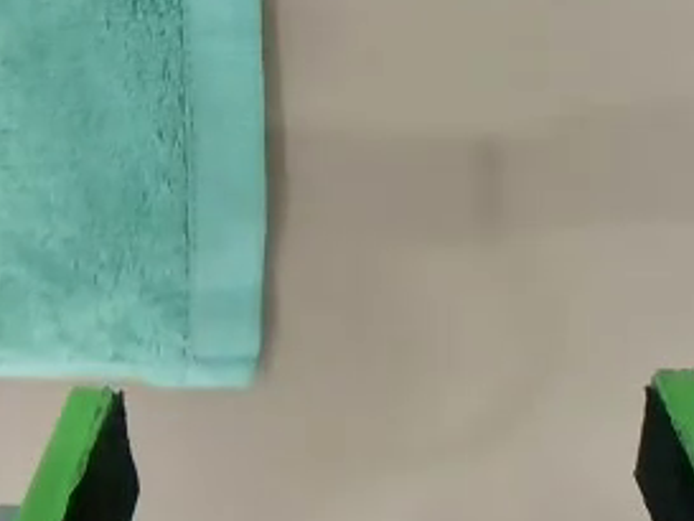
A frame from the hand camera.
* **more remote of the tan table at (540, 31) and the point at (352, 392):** The point at (352, 392)
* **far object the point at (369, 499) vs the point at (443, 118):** The point at (369, 499)
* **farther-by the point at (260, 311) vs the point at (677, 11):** 39 mm
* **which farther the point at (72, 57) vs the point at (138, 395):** The point at (138, 395)
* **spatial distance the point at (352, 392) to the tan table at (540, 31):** 107 mm
